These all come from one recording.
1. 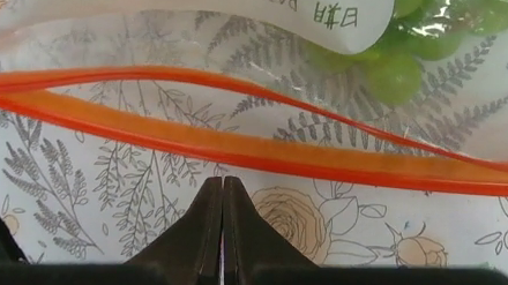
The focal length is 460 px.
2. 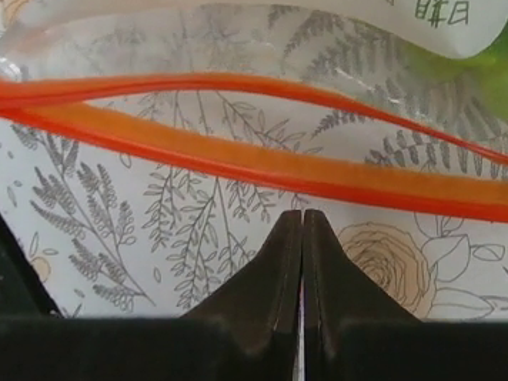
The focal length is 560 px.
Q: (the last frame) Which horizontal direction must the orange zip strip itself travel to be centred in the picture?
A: Right.
